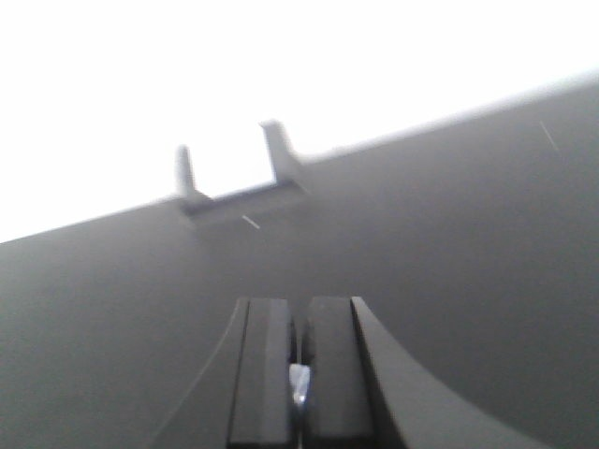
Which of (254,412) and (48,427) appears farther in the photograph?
(48,427)

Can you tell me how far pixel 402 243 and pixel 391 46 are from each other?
277 mm

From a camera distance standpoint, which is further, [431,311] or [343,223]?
[343,223]

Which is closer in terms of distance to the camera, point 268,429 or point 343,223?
point 268,429

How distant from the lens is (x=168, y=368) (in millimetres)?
382

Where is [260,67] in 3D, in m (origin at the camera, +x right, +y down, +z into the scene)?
(-0.051, -0.183, 0.584)

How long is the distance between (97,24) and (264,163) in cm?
25.3

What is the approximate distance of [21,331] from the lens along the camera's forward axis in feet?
1.576

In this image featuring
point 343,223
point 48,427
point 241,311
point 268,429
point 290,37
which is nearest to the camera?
point 268,429

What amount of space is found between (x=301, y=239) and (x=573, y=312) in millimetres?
254

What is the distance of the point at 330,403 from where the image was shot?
0.082 m

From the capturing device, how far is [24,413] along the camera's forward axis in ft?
1.240

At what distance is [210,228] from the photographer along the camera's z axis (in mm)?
566

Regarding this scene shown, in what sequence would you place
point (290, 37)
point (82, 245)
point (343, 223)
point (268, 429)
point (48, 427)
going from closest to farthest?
point (268, 429)
point (48, 427)
point (343, 223)
point (290, 37)
point (82, 245)

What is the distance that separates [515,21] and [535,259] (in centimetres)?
34.7

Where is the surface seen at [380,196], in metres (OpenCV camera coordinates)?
(0.090, -0.017, 0.527)

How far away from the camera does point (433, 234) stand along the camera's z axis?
0.444 metres

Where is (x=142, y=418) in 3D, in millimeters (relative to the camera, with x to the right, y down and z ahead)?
(-117, 153, 345)

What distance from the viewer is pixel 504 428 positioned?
0.219ft

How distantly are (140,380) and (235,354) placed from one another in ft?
1.074

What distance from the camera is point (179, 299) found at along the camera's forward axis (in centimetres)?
45.7

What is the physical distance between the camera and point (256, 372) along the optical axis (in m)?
0.086

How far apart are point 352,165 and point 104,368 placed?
1.229 ft
